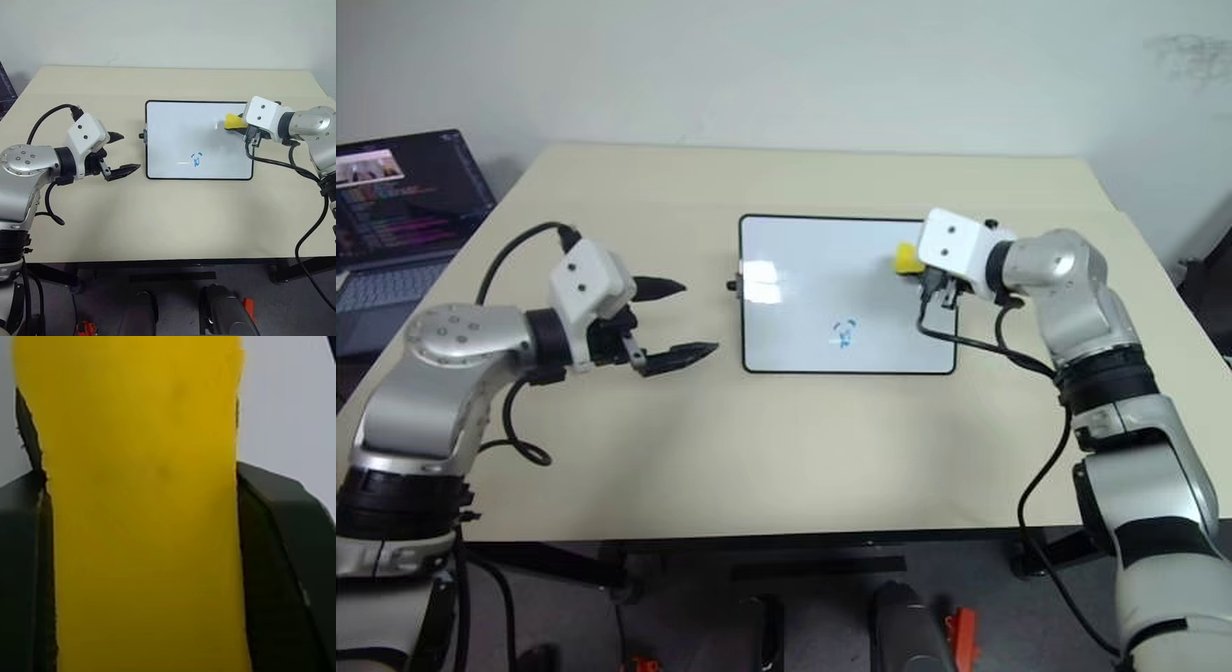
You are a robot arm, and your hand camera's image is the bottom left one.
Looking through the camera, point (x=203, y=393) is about 9.2cm away.
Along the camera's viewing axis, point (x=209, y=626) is 8.6cm out.
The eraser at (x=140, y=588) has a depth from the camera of 8.5cm.
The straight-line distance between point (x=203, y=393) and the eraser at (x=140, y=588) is 2.7cm.
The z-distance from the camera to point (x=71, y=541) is 8.5cm.
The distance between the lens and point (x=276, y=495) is 8.9cm.
